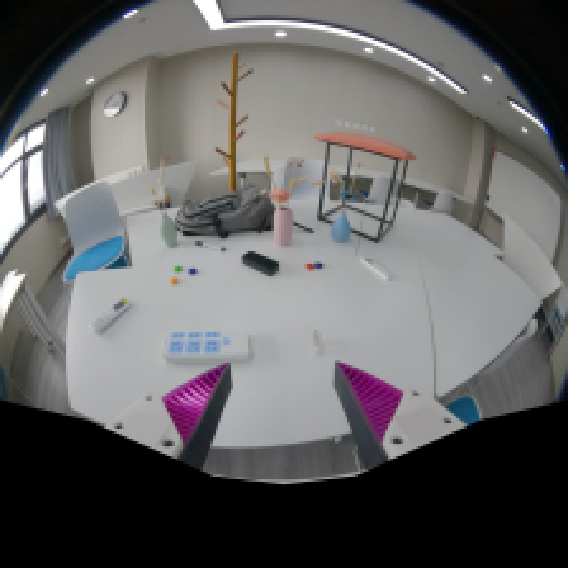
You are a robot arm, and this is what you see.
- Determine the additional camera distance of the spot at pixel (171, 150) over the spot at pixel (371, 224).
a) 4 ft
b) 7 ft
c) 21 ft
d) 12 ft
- a)
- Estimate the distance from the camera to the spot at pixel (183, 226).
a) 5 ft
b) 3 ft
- b)
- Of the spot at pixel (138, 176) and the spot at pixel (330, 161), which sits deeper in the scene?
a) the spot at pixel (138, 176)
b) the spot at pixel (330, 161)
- b)
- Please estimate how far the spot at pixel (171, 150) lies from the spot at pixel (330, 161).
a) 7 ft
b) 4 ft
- a)
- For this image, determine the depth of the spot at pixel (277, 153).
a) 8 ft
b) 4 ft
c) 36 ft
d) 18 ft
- a)
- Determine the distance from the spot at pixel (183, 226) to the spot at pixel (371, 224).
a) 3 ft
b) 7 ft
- a)
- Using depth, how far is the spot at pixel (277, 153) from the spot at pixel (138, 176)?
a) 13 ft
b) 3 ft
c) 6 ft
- c)
